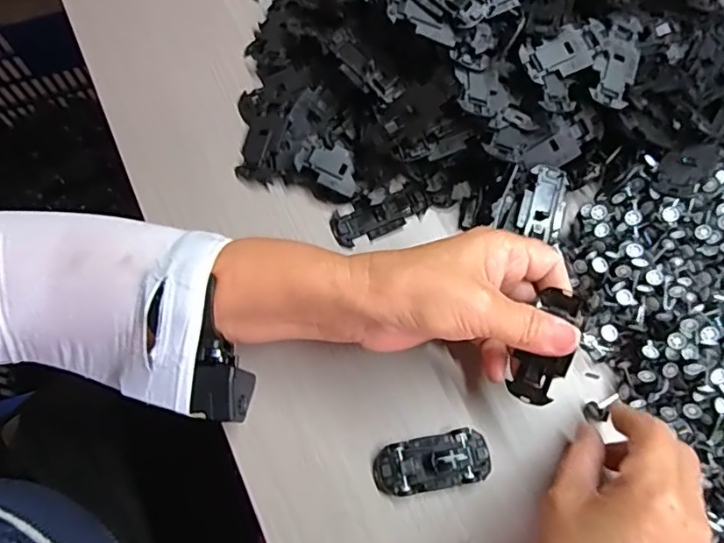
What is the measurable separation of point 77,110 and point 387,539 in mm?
1118

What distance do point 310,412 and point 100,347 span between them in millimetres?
126

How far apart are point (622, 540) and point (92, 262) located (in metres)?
0.30

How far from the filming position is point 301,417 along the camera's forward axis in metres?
0.34

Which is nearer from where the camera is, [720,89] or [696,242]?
[696,242]

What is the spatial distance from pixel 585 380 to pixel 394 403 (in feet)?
0.40

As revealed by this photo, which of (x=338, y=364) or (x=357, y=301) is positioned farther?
(x=338, y=364)

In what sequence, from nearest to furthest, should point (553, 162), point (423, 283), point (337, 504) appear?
point (423, 283)
point (337, 504)
point (553, 162)

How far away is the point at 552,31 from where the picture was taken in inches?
13.71

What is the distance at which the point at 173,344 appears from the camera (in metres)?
0.30

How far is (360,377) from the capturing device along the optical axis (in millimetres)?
348

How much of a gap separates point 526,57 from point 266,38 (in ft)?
0.62

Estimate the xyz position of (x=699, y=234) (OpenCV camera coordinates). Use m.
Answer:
(0.214, -0.024, 0.358)

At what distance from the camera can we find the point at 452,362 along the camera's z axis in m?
0.36

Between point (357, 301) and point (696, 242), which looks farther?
point (696, 242)

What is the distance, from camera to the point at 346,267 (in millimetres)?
296

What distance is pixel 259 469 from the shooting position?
0.33 meters

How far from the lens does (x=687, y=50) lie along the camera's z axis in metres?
0.40

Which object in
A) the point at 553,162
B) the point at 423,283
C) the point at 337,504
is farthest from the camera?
the point at 553,162

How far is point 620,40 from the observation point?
362 millimetres

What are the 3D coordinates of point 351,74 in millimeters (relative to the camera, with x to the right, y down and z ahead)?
(-7, -129, 367)

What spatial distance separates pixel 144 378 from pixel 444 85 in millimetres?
247

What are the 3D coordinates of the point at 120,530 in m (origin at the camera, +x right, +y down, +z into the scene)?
(-0.192, 0.206, 0.450)
